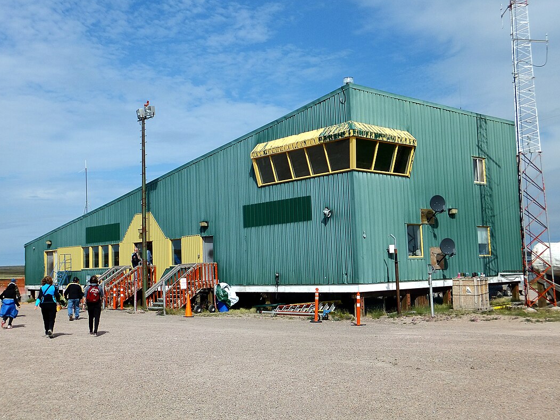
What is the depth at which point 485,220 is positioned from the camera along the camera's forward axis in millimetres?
27477

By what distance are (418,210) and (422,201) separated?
494 millimetres

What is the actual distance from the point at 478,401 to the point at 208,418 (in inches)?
144

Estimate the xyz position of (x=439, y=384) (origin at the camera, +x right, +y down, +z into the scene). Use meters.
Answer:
(2.47, 2.70, 9.02)

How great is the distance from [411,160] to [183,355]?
14581 millimetres

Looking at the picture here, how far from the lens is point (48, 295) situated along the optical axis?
53.8 ft

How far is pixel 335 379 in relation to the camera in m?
9.55

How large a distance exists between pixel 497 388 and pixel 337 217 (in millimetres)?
13978

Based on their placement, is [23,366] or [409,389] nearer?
[409,389]

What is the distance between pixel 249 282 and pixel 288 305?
290 cm

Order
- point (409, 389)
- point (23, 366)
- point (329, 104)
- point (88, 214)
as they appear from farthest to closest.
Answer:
point (88, 214) > point (329, 104) > point (23, 366) > point (409, 389)

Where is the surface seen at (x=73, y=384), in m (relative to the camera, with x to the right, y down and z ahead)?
(-3.43, 2.89, 9.62)

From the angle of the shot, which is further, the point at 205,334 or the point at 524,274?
the point at 524,274

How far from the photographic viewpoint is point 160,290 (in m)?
28.6

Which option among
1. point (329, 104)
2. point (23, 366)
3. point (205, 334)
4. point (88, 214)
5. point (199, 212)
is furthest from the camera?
point (88, 214)

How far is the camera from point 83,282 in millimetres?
37438

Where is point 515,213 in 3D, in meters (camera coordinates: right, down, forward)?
(11.80, 0.20, 29.22)

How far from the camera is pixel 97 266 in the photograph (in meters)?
36.8

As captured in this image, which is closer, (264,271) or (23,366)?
(23,366)

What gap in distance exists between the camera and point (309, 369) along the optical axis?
10.5 m

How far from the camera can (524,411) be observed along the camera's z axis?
7.43m

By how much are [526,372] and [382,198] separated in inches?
524

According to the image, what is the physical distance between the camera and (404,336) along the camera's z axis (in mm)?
15267
